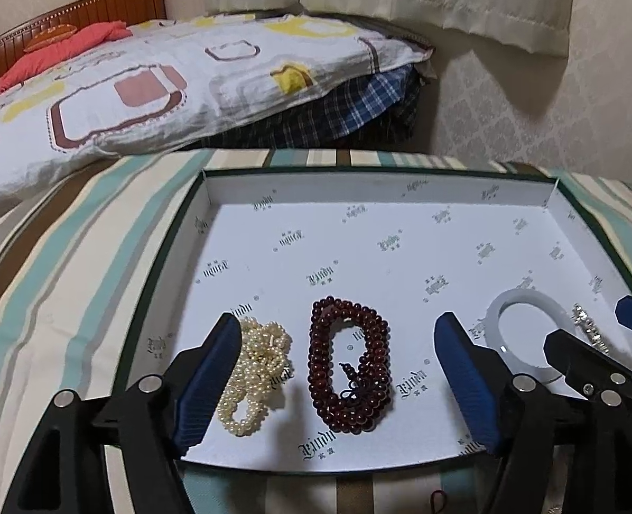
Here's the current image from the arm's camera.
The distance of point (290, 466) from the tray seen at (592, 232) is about 28.6 cm.
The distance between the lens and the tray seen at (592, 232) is 20.6 cm.
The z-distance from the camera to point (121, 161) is 37.8 cm.
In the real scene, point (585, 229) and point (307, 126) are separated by 59.4 cm, point to point.
